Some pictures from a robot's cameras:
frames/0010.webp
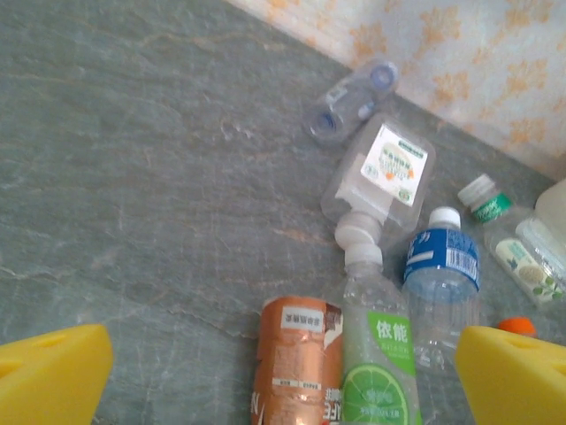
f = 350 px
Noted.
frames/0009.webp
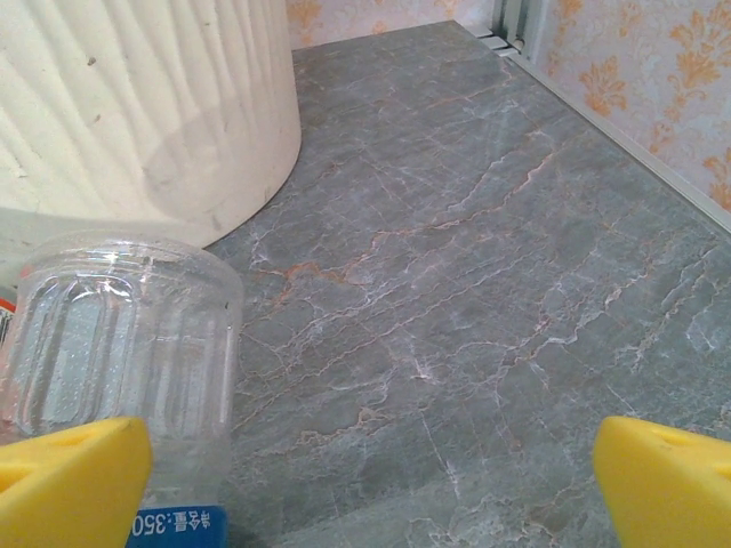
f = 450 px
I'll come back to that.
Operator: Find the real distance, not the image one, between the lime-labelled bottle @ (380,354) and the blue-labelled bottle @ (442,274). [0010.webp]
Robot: 0.101 meters
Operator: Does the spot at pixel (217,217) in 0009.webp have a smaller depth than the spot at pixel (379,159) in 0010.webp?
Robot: Yes
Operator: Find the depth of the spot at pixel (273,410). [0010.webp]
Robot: 0.204 meters
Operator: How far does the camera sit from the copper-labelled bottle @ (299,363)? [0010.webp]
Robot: 0.213 meters
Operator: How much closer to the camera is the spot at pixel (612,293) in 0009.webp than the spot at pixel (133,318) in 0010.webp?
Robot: 0.048 meters
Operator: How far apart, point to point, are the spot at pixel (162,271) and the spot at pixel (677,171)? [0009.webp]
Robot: 0.353 meters
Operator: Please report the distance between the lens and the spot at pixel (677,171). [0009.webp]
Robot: 0.325 meters
